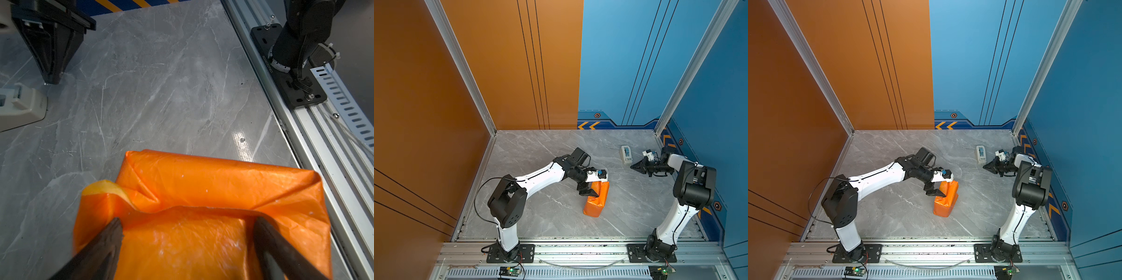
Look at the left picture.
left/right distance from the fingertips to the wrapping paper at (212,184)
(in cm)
I'd say 1.6 cm right.

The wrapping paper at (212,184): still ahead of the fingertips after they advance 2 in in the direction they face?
no

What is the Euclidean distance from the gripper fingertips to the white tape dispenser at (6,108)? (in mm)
That's about 345 mm.

